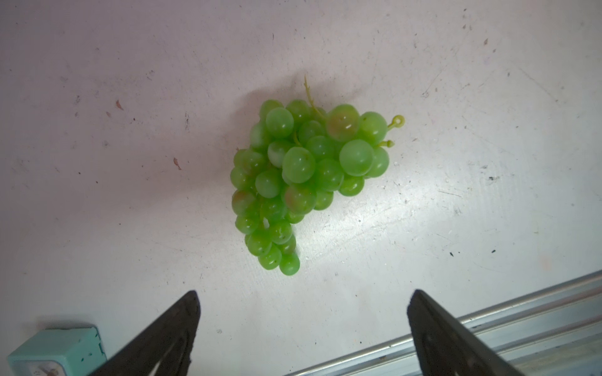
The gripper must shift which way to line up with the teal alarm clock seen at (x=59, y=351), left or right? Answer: left
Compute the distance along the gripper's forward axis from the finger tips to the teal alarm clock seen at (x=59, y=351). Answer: 1.8 inches
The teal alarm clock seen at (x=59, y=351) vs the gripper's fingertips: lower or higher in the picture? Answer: lower
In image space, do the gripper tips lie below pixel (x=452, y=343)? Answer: no
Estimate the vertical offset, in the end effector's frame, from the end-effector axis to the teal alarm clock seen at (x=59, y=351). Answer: down 5.1 inches
